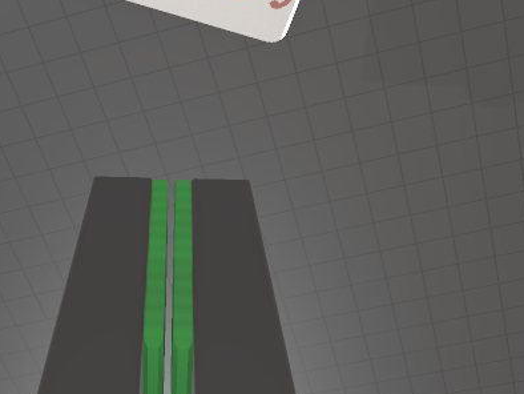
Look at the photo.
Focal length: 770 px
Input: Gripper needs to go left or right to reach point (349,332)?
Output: From what I can see, right.
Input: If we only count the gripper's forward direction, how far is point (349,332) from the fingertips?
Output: Approximately 0.063 meters.
